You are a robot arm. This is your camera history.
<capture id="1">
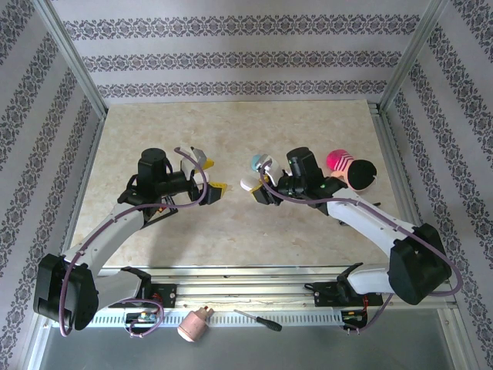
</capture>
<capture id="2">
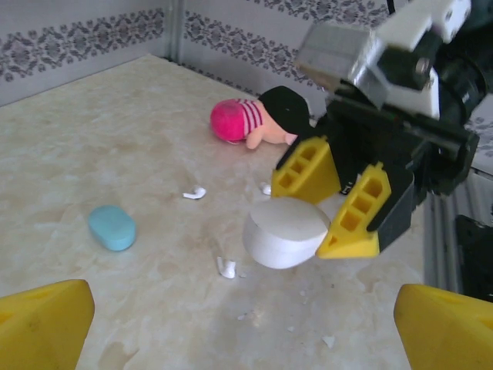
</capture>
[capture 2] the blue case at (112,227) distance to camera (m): 0.342
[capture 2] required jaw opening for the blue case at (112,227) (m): 0.042
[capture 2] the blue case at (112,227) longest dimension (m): 0.062
